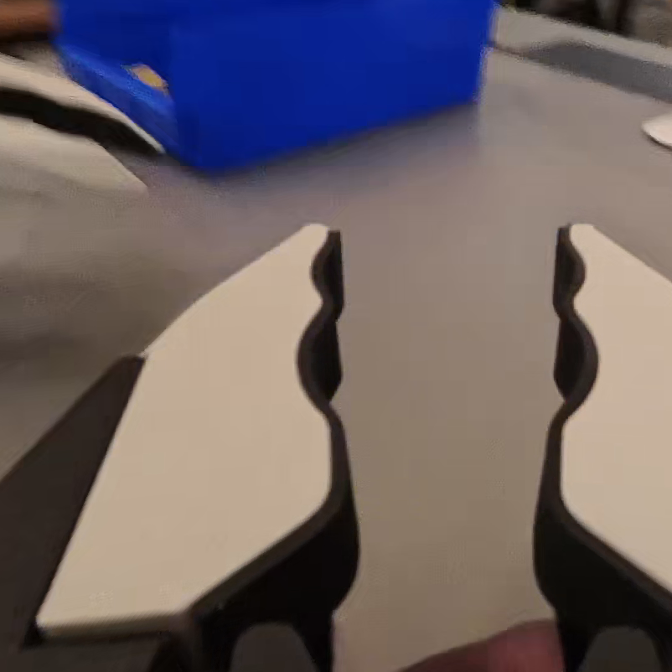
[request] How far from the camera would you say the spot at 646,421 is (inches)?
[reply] approx. 3.1 in
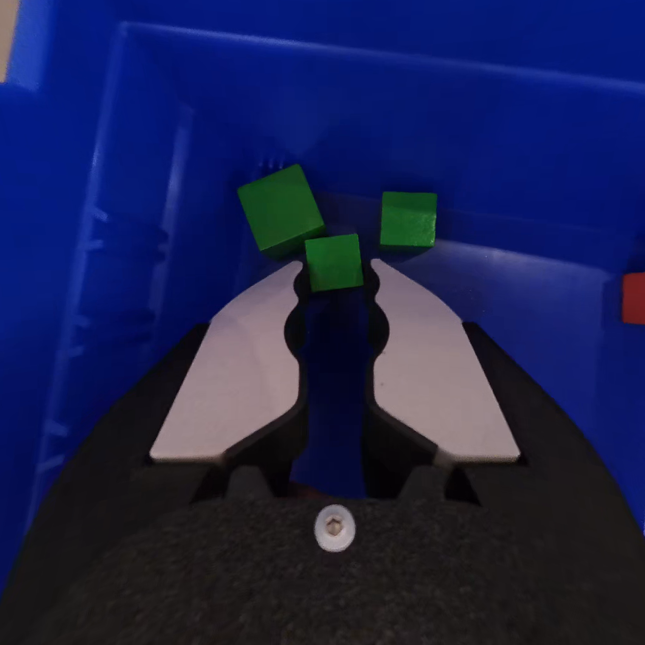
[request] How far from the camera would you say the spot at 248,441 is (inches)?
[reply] approx. 2.7 in
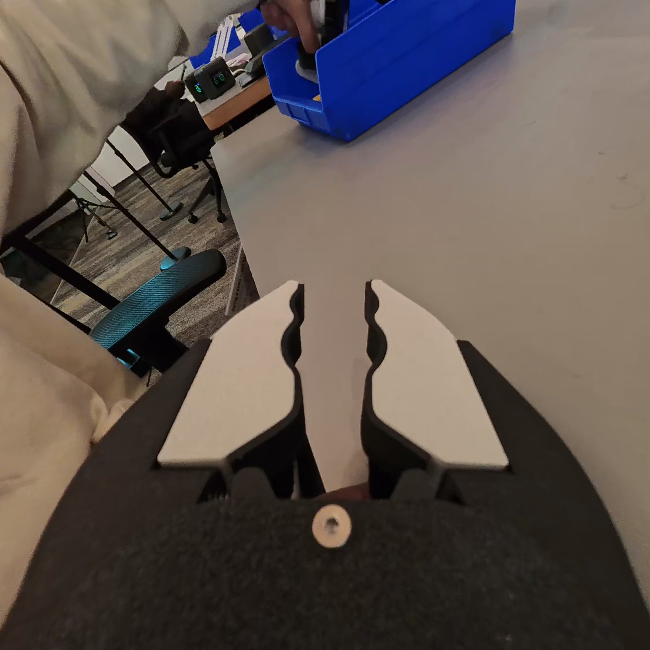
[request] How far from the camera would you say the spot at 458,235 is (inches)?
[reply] approx. 8.7 in
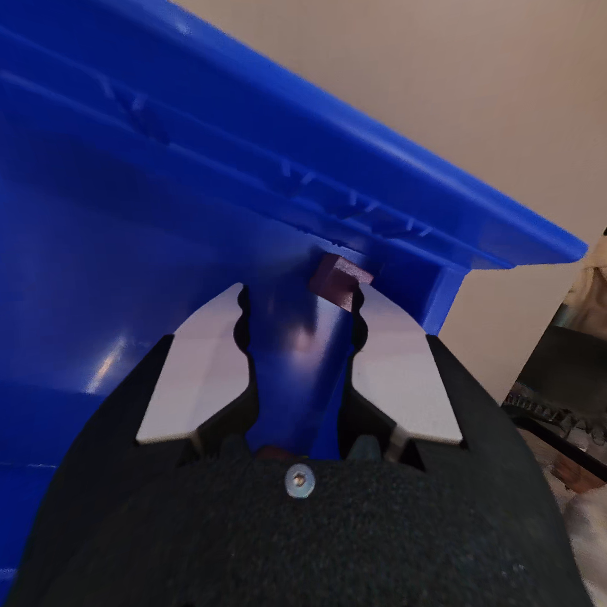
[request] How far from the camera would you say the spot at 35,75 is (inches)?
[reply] approx. 2.8 in
